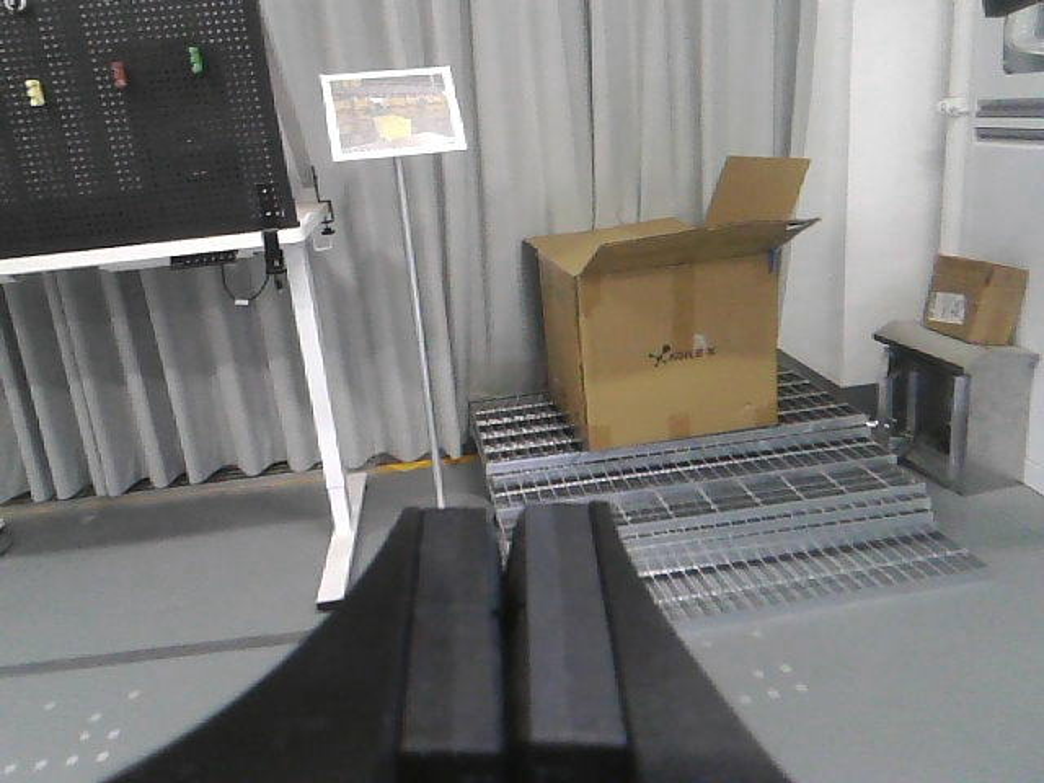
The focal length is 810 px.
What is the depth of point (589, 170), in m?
2.485
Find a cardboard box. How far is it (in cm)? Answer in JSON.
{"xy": [661, 322], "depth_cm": 194.1}
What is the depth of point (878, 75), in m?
2.327
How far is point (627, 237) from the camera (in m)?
2.370
